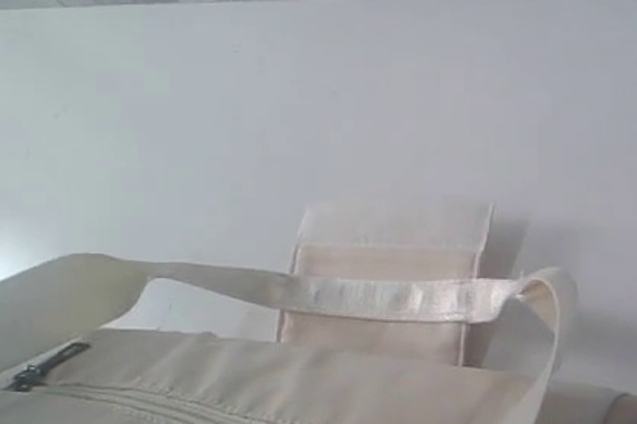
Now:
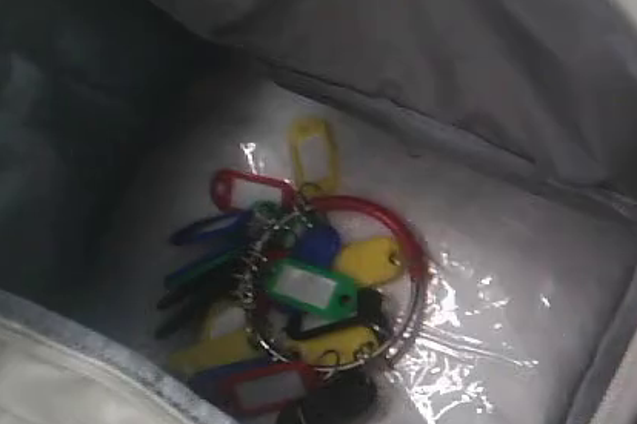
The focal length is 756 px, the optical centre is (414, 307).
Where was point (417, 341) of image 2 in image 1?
out of view
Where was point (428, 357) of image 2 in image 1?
out of view
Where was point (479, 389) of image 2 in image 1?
out of view
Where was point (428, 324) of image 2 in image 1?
out of view
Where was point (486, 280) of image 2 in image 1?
out of view
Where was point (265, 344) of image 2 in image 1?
out of view
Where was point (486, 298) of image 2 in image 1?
out of view
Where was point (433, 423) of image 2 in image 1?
out of view
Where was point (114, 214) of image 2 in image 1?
out of view
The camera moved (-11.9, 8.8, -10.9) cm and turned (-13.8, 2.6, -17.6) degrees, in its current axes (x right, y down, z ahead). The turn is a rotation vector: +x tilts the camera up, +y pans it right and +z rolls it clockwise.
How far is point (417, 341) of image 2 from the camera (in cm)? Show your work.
Match in image 1: out of view, so can't triangulate
Depth by eye ≈ 33.9 cm
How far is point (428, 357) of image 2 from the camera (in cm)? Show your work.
Match in image 1: out of view, so can't triangulate
Depth by eye ≈ 33.6 cm
